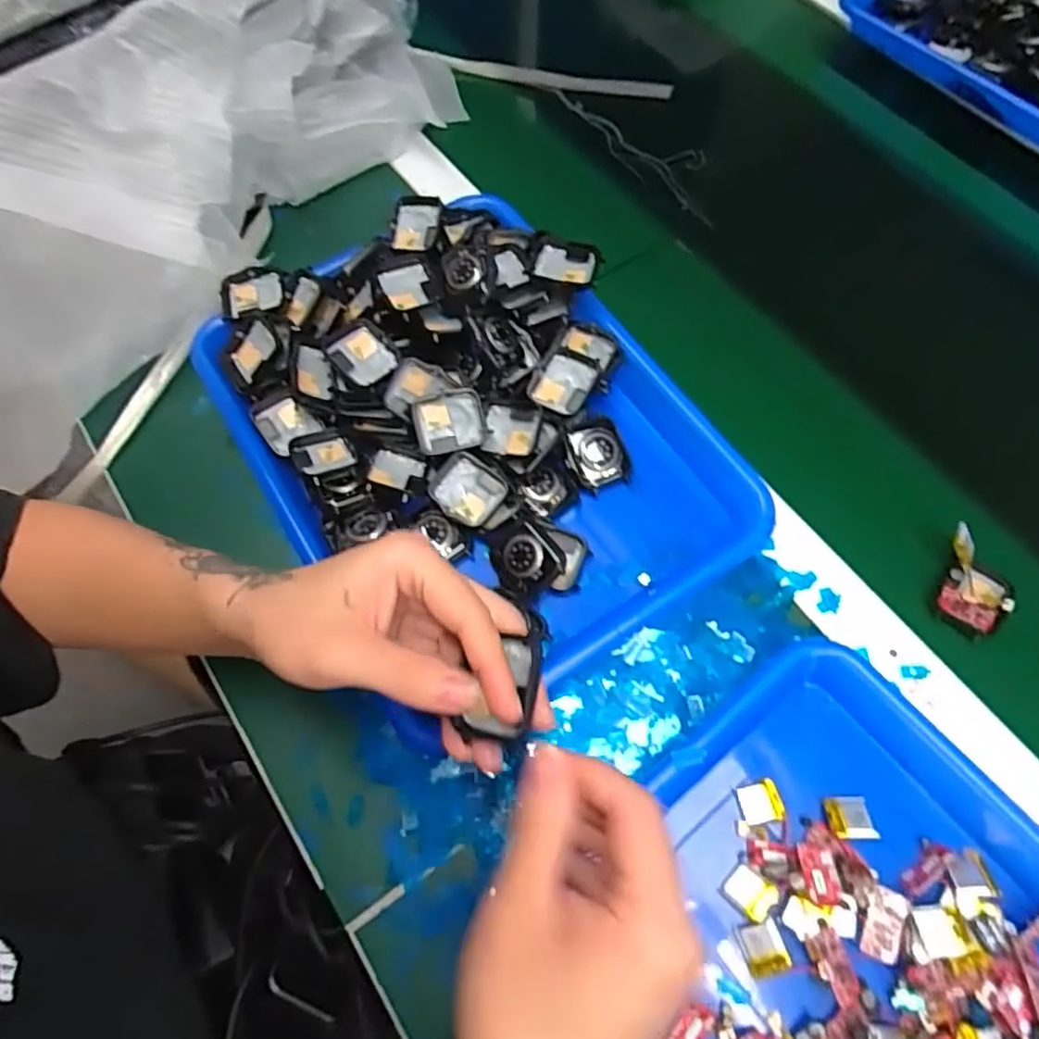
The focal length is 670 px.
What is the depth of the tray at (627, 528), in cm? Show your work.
Edges: (256, 485), (763, 485)
True size: about 31.9 cm
Size in pixels = 763 - 256 = 507 px
Depth = focal length * true size / size in pixels = 670 * 31.9 / 507 = 42.2 cm
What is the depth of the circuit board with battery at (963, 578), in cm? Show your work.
Edges: (956, 525), (1013, 610)
True size: about 5.9 cm
Size in pixels = sqrt((1013 - 956)^2 + (610 - 525)^2) = 102 px
Depth = focal length * true size / size in pixels = 670 * 5.9 / 102 = 38.8 cm
